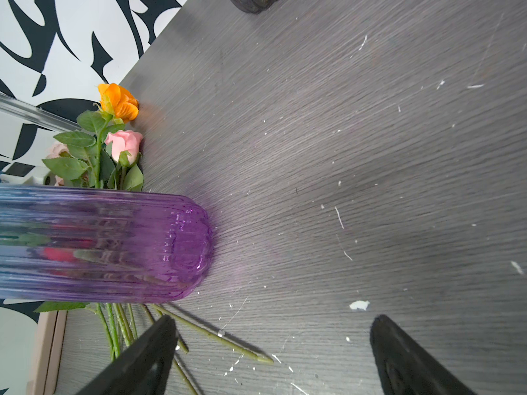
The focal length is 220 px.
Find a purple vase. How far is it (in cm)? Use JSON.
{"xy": [79, 244], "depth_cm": 16.9}
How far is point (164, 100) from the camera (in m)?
0.384
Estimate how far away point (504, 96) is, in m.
0.124
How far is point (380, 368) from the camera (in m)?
0.086
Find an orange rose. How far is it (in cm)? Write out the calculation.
Location: (118, 102)
Endpoints: (110, 113), (124, 88)
Span in the image = √((124 - 110)² + (113 - 88)²) = 29 px
Real span ≈ 5.5 cm
Depth = focal length · real span / span in the image = 220 · 5.5 / 29 = 41.7 cm
